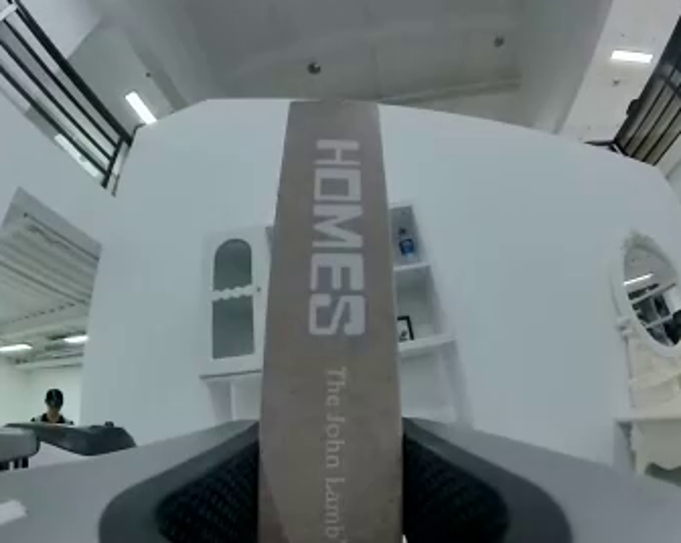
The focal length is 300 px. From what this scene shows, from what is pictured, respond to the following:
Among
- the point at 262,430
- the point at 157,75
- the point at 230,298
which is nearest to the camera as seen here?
the point at 262,430

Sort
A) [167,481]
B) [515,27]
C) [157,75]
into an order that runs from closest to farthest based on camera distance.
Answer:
[167,481] < [157,75] < [515,27]

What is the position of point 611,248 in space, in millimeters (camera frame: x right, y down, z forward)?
(1537, -123, 1413)

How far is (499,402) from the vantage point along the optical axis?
119.0cm

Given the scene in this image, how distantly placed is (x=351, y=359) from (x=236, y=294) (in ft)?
4.039

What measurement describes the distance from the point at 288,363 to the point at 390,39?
206.95 inches

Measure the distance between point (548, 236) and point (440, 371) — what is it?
961mm

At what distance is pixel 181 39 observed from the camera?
328.4 cm

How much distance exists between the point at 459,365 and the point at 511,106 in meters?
5.942

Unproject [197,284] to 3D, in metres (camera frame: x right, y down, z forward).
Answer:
(-0.804, 0.077, 1.633)

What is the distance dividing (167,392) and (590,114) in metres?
6.341

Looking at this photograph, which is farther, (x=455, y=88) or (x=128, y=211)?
(x=455, y=88)

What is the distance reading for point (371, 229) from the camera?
115 mm

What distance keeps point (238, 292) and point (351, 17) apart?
14.435 ft

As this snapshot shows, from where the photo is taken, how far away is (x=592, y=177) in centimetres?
163.0

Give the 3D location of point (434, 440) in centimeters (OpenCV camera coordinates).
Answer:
(3.1, 5.5, 9.1)

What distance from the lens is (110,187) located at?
7.547 ft

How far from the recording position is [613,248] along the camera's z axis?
4.629ft

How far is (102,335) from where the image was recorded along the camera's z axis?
63.12 inches

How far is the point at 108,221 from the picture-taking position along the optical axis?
2.024 metres

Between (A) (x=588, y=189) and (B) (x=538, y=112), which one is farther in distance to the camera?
(B) (x=538, y=112)

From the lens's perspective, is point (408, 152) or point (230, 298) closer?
point (230, 298)

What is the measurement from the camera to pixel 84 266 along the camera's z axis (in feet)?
7.045
